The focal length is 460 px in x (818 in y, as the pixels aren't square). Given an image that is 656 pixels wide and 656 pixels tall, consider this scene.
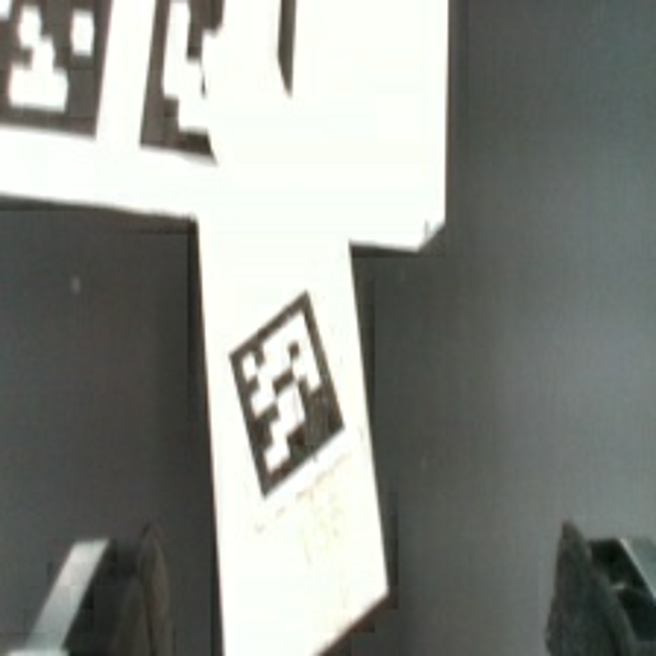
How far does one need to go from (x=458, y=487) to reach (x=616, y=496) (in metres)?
0.045

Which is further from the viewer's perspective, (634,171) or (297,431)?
(634,171)

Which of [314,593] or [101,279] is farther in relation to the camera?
[101,279]

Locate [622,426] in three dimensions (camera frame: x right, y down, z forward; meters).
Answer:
(0.085, 0.017, 0.136)

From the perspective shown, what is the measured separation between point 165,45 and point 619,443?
0.156m

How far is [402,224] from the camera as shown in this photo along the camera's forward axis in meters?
0.144

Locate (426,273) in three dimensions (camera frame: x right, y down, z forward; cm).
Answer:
(2.9, -0.8, 14.2)

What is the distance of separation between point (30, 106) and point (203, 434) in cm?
8.4

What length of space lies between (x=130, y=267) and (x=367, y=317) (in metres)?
0.073

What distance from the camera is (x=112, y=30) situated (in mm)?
153

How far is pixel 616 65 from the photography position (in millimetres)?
152

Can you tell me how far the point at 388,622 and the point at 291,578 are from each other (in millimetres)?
43

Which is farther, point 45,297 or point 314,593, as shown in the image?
point 45,297

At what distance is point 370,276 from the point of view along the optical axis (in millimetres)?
142

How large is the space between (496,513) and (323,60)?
0.313 feet

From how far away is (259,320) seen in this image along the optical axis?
10.4 cm

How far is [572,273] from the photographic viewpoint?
0.467 ft

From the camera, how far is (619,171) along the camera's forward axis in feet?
0.482

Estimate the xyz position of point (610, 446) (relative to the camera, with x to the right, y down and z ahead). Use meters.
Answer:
(0.081, 0.020, 0.135)

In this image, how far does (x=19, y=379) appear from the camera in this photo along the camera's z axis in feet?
0.451

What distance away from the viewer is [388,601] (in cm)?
12.9
